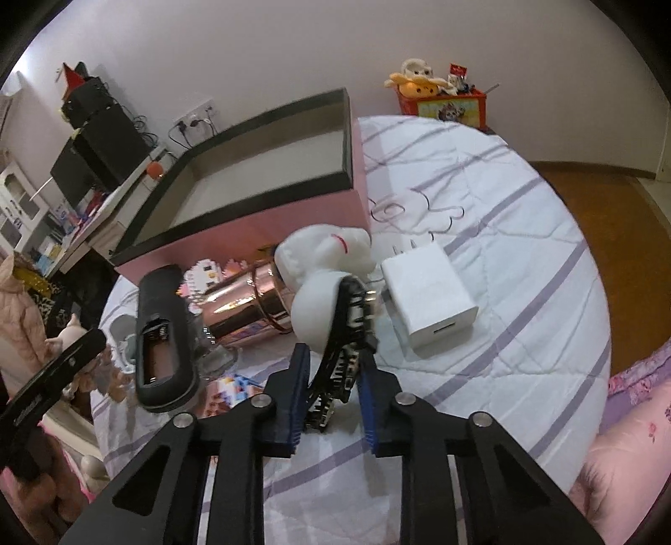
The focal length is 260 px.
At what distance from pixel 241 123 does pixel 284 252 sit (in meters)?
0.302

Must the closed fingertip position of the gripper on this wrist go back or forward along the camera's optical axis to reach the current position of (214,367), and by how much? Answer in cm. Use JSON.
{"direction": "forward", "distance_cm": 3.3}

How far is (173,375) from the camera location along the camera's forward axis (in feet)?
0.386

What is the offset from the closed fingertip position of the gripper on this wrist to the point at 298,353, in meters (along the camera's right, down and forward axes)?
(-0.015, -0.009, -0.023)

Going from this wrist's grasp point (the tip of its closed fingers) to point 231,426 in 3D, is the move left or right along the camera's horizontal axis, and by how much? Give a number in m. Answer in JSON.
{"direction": "left", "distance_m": 0.030}

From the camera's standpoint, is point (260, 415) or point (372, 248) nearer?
point (260, 415)

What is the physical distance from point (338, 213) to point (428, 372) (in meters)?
0.112

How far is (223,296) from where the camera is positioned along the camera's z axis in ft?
0.480

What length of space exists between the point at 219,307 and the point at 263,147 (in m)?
0.299

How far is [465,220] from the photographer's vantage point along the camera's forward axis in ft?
0.543

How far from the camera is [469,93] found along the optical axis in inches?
26.71

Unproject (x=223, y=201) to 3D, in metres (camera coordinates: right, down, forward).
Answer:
(-0.133, -0.108, 0.291)

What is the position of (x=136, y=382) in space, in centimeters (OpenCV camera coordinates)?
(-11.5, 5.6, 11.3)

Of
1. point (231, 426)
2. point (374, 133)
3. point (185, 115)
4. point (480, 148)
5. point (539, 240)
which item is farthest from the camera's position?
point (185, 115)

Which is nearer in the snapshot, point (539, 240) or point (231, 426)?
point (231, 426)

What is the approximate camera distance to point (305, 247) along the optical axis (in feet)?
0.445

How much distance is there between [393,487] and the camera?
0.310 ft

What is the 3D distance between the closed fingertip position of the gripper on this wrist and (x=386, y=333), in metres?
0.035

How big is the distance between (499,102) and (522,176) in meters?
1.209

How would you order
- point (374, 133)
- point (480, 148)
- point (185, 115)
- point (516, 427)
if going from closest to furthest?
point (516, 427), point (480, 148), point (374, 133), point (185, 115)

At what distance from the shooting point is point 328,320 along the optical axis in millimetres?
119

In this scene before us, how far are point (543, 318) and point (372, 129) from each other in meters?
0.291

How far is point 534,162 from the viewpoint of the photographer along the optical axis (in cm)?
103.7

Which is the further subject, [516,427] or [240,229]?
[240,229]

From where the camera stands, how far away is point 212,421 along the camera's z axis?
0.070 metres

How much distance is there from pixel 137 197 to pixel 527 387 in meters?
1.289

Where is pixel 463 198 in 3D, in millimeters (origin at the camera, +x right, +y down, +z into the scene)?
(105, -70, 177)
